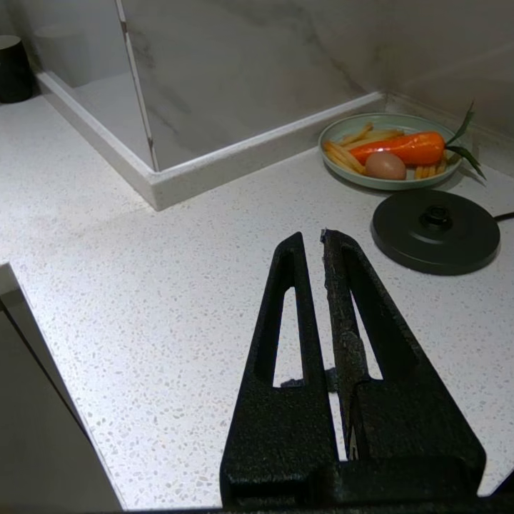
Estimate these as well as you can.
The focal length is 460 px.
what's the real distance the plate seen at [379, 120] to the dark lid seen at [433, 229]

10.3 inches.

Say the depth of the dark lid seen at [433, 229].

19.9 inches.

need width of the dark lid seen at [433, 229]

5.4 inches.

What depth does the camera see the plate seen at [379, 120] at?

27.4 inches.

